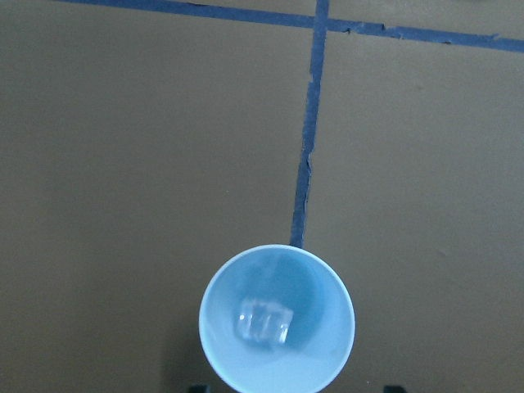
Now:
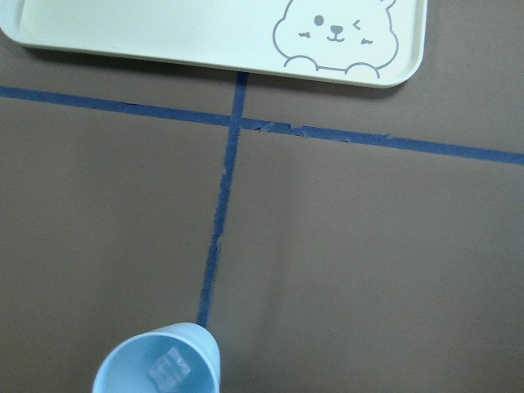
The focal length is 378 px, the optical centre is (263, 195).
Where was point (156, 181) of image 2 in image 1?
[234, 92]
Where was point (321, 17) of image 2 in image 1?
out of view
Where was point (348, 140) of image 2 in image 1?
[450, 41]
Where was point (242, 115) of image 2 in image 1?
[328, 15]
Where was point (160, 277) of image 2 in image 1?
[245, 199]
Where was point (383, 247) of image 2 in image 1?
[495, 160]
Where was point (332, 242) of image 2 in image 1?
[437, 156]
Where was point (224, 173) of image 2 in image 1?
[311, 81]
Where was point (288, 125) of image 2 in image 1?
[381, 26]
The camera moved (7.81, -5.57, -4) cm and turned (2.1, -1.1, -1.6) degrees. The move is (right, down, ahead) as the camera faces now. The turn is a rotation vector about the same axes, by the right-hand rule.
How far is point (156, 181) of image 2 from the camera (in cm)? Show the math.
Match in image 1: (234, 92)
Lens distortion: small
Corrected for the turn = (234, 92) rotated by (-2.1, 1.1, 1.6) degrees = (244, 106)
Parallax in x = 244 - 156 = 88 px
Pixels from centre = 244 - 263 = -19 px
Depth = (focal length · move right - pixels from centre · move ahead) / parallax = (378 · 7.81 - (-19) · (-4)) / 88 = (2952.18 - 76) / 88 = 2876.18 / 88 = 32.7 cm
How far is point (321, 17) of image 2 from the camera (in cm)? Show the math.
Match in image 1: out of view, so can't triangulate
Depth by eye ≈ 34.5 cm
